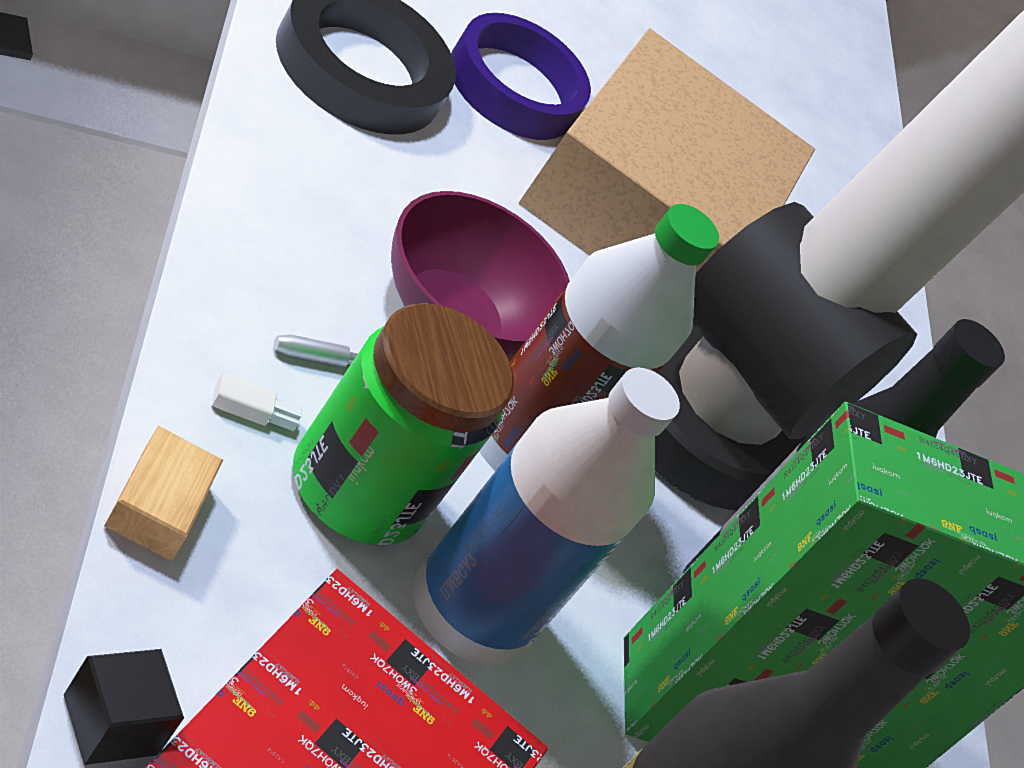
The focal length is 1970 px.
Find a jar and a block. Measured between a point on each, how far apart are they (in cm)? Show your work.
Jar: pixel (403, 424), depth ≈ 93.9 cm
Block: pixel (164, 493), depth ≈ 93.5 cm
Offset across the image ≈ 11.8 cm
Depth offset = 93.9 - 93.5 = 0.4 cm
Distance = √(offset across the image² + depth offset²) = √(11.8² + 0.4²) = 11.8 cm
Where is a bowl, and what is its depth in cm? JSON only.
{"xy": [476, 264], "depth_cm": 117.1}
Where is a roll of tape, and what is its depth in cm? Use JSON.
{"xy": [352, 86], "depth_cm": 120.2}
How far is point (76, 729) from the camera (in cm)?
85.4
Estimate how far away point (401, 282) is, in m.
1.096
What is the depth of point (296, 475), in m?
1.001
